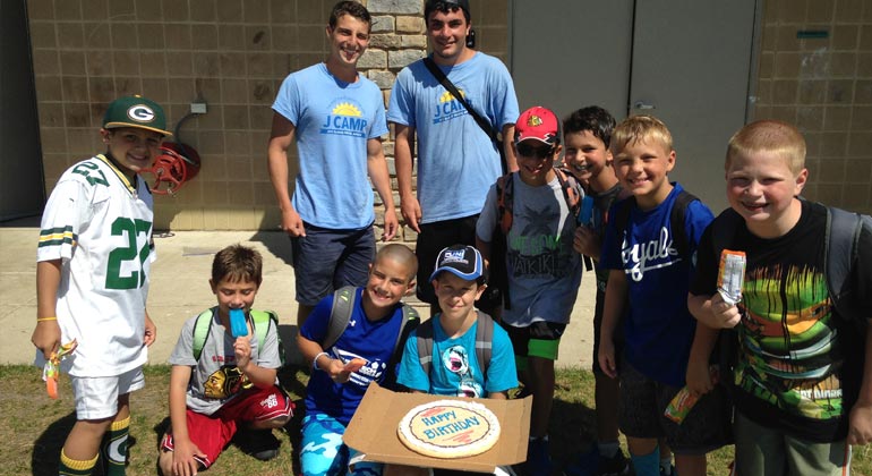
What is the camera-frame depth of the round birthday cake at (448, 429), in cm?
280.9
